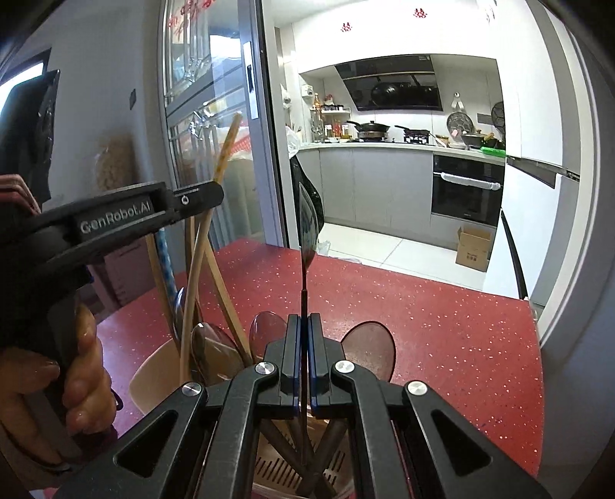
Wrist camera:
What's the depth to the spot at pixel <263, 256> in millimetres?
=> About 580 mm
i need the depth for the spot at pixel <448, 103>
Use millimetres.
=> About 1409 mm
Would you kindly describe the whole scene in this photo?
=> A black gripper device held by a hand reaches over a light-coloured holder full of spoons and sticks on a speckled red tabletop. Behind it, a doorway opens onto a kitchen with grey cabinets, a stove with pans, a dark range hood and a built-in oven. A cardboard box sits on the pale tiled floor.
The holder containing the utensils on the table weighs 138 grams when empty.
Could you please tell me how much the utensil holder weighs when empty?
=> 138 grams
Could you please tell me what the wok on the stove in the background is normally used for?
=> It is normally used for frying or stir-frying food.
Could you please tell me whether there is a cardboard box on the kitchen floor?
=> Yes, there is a cardboard box on the kitchen floor.
